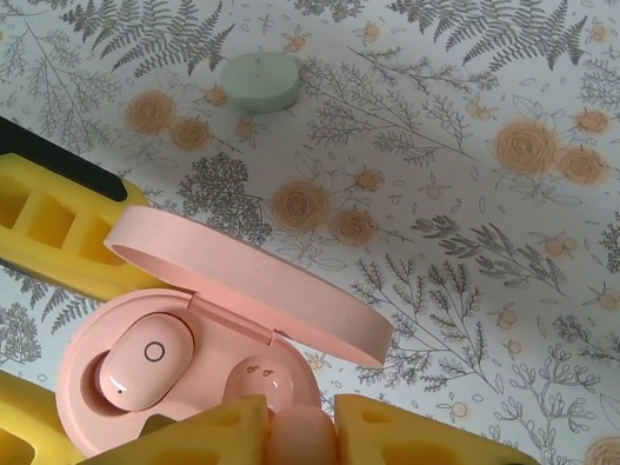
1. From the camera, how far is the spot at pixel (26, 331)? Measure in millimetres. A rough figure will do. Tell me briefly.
About 317 mm from the camera.
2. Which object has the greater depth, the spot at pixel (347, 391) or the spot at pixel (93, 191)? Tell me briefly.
The spot at pixel (347, 391) is further.
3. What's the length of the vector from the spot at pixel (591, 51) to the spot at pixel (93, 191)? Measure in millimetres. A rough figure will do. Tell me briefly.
Close to 403 mm.
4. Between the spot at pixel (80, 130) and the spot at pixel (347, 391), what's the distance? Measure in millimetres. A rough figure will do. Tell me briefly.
About 290 mm.
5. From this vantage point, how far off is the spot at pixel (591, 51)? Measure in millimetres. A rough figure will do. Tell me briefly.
Maybe 369 mm.
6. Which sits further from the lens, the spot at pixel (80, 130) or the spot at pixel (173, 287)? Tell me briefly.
That would be the spot at pixel (80, 130).
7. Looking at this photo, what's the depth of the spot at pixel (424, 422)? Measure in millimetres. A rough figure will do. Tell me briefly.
About 77 mm from the camera.
